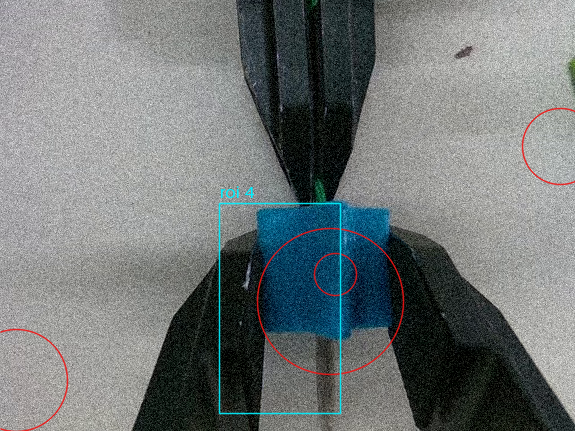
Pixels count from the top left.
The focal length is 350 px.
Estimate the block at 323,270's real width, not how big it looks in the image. Approximately 0.03 m.
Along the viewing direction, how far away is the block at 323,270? Approximately 0.08 m.
